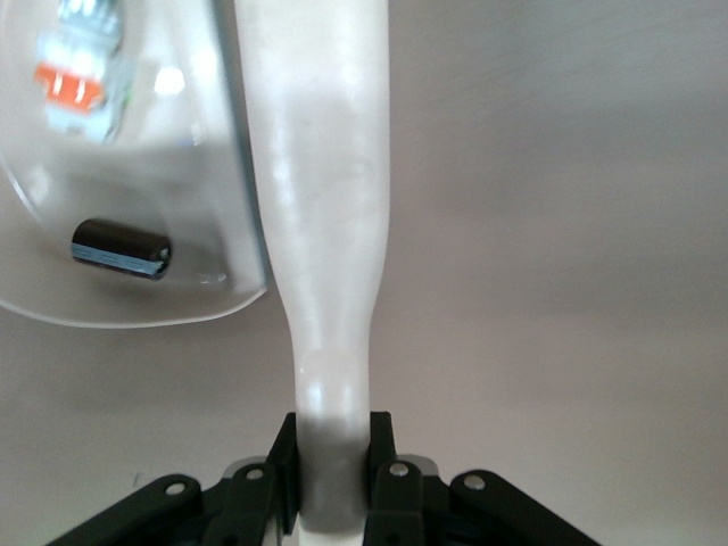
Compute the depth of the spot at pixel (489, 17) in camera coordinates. 9.1 inches.
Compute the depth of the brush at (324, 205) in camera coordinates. 5.4 inches.
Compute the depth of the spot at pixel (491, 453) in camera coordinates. 13.7 inches.
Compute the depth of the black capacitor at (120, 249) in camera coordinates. 10.9 inches.
